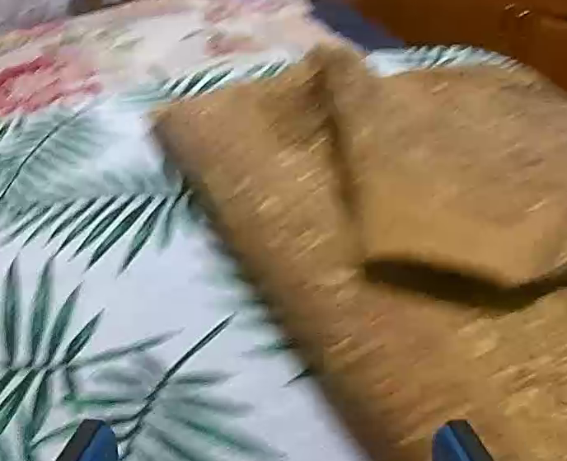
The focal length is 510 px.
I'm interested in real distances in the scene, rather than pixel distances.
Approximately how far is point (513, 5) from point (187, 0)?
3.041 ft

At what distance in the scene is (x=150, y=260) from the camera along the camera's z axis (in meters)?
0.21

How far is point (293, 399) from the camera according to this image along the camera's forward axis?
165 millimetres

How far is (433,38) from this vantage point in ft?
5.27

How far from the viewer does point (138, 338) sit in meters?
0.18

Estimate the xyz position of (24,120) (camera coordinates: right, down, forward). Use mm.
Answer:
(-165, -75, 293)

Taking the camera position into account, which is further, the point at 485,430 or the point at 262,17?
the point at 262,17

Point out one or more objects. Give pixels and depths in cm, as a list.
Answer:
- garment (535, 276): 18.8 cm

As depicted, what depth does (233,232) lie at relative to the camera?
0.706 ft

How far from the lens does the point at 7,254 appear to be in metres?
0.21

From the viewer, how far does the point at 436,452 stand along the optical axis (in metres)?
0.11

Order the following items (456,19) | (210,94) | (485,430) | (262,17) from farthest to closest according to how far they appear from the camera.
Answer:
(456,19) > (262,17) > (210,94) > (485,430)

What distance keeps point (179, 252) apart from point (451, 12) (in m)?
1.59

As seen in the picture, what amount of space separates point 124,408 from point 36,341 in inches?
1.87

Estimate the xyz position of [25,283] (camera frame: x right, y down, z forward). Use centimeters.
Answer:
(-10.9, 2.0, 19.4)

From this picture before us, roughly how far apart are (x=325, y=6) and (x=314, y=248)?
1346 millimetres

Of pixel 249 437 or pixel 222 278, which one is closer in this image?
pixel 249 437

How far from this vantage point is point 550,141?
0.29 m
